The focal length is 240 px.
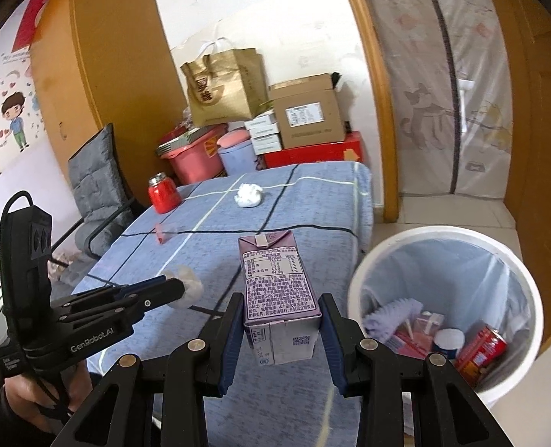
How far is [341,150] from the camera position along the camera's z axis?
2.762ft

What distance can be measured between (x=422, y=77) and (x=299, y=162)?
0.814 metres

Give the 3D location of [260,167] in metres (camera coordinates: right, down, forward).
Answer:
(-0.068, -0.251, 1.038)

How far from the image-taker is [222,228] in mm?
430

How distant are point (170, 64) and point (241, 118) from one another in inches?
25.15

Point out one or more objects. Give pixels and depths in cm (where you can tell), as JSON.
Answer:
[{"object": "table", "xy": [282, 221], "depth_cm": 38.9}, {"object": "white bin", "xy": [525, 276]}, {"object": "purple drink carton", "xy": [277, 290], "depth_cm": 11.4}]

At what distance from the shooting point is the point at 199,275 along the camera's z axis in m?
0.332

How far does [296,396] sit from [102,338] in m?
0.157

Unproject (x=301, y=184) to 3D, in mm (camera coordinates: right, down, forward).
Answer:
(52, -80, 470)

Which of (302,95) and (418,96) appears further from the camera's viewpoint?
(418,96)

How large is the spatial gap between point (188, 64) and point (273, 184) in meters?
0.656

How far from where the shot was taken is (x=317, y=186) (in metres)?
0.454

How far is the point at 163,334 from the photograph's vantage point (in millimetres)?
246

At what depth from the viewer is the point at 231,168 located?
1.027 m

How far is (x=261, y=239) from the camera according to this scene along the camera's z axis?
147 mm

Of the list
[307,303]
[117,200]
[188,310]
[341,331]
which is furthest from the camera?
[117,200]

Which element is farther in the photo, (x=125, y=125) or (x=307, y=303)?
(x=125, y=125)

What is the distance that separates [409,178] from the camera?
121.0cm
